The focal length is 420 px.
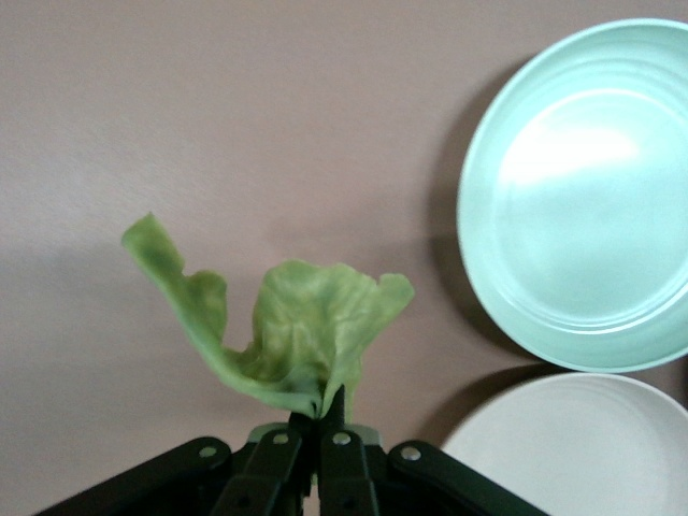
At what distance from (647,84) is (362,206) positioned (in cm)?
17.9

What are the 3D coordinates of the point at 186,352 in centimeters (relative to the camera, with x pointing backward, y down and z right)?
(-25.5, 5.5, -9.9)

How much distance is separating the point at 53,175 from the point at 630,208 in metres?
0.341

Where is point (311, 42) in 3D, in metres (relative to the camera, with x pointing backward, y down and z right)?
(-0.234, -0.124, -0.020)

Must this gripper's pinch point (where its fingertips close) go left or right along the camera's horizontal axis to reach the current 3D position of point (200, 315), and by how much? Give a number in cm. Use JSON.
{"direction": "left", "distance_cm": 3.5}

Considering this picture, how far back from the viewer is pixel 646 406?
0.263m

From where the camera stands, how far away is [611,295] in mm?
259

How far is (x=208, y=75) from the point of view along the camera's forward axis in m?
0.233

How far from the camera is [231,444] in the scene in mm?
266

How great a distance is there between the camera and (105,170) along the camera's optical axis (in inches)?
9.30

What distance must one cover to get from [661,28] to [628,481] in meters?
0.281

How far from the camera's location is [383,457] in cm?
12.0

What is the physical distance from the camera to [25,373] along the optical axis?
250 millimetres

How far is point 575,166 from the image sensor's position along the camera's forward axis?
0.807 ft

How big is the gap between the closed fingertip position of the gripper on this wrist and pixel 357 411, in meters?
0.111

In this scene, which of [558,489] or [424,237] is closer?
[424,237]

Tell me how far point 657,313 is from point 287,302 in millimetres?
248

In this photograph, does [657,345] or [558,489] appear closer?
[657,345]

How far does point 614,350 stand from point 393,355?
0.135m

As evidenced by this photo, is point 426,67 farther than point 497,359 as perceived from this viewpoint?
No

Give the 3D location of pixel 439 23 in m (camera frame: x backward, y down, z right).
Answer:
(-0.237, -0.137, 0.053)

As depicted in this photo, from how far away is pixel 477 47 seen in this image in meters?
0.240

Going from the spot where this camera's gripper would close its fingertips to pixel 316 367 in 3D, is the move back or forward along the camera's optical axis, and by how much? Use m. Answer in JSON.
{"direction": "back", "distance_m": 0.030}

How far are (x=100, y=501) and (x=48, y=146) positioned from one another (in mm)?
215

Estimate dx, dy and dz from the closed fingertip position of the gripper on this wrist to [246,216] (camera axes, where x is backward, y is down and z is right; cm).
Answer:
(-8.2, -8.9, -4.9)
